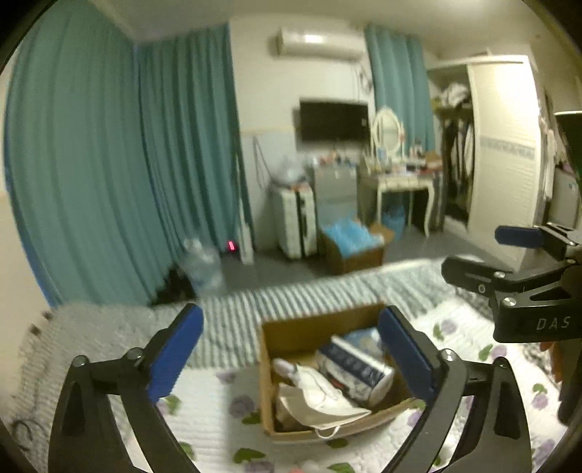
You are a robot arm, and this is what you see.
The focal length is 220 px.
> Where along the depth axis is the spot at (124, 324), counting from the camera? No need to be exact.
0.5 m
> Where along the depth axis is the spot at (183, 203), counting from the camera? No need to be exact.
2.0 m
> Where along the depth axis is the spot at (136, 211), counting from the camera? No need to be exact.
1.5 m
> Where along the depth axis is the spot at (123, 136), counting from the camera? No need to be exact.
1.3 m
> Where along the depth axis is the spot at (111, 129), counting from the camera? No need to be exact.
1.1 m
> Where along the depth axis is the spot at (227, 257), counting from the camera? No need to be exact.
2.2 m
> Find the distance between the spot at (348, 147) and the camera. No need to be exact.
2.1 m
